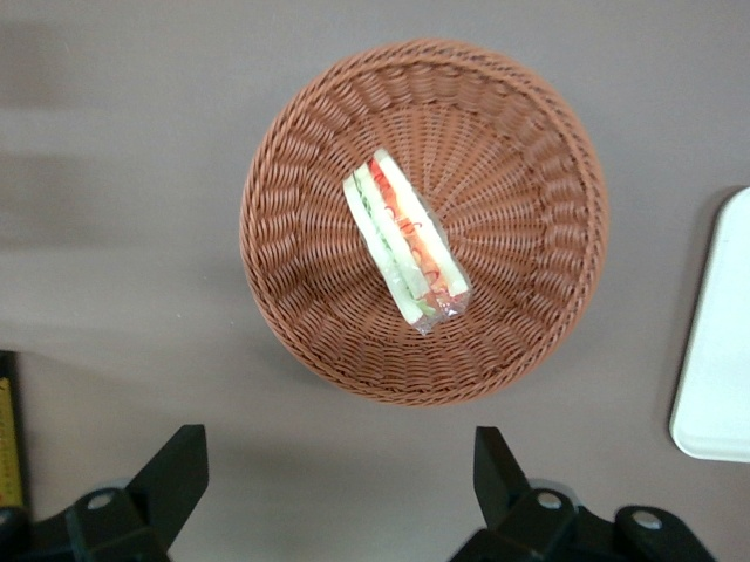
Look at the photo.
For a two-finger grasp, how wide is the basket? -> 29.2 cm
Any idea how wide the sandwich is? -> 5.2 cm
